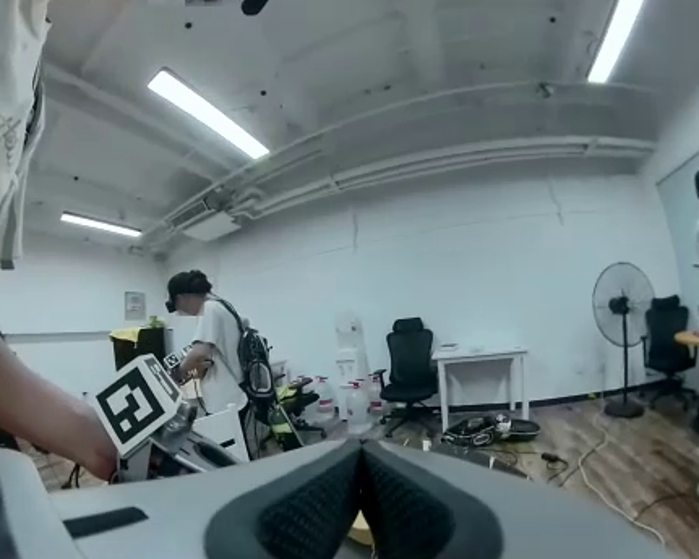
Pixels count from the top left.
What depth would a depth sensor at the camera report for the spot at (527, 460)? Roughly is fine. about 1.1 m
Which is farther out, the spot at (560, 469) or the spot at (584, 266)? the spot at (584, 266)
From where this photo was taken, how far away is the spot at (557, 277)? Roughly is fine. about 2.1 m
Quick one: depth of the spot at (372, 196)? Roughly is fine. about 3.1 m
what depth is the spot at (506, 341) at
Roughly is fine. about 2.2 m
